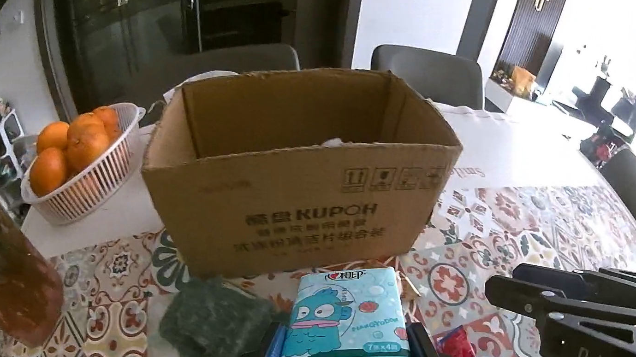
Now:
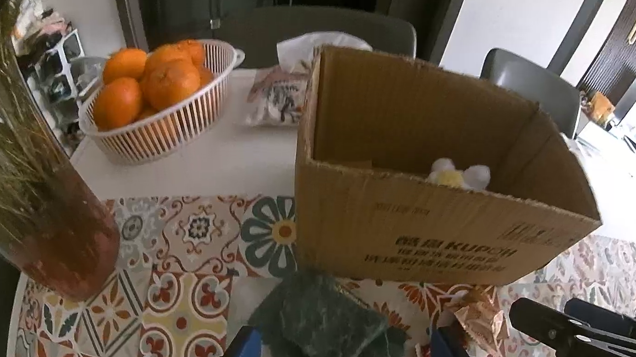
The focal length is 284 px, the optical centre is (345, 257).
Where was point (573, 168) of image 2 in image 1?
[426, 110]
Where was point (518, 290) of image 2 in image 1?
[425, 255]
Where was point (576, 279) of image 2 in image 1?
[499, 232]
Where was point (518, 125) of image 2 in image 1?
[377, 98]
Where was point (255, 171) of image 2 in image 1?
hidden
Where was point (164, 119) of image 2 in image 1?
[84, 178]
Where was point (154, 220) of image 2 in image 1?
[87, 266]
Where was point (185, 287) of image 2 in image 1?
[113, 315]
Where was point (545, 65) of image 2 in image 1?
[452, 52]
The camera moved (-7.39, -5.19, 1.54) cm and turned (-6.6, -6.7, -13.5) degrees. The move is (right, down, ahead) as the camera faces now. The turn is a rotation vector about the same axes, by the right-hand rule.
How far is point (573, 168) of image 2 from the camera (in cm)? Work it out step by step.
Match in image 1: (426, 110)
Lens distortion: too large to triangulate
Depth by eye ≈ 18.6 cm
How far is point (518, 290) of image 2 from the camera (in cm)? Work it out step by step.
Match in image 1: (425, 255)
Lens distortion: too large to triangulate
Depth by eye ≈ 29.2 cm
